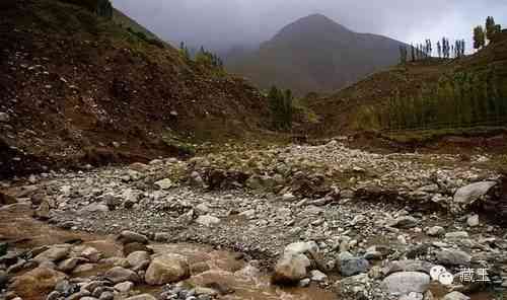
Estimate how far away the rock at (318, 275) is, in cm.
784.0
